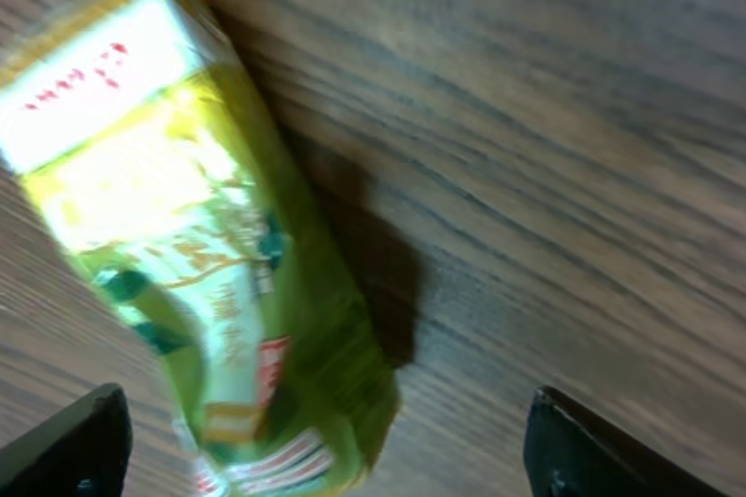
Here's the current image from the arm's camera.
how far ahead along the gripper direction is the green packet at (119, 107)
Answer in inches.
1.2 inches ahead.
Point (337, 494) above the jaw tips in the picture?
No.
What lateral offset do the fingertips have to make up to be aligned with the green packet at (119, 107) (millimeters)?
39 millimeters left, more or less.
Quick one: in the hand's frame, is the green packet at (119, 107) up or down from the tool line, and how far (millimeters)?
Move the gripper 48 millimeters up.
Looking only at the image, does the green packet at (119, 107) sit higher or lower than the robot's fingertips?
The green packet at (119, 107) is higher in the image.
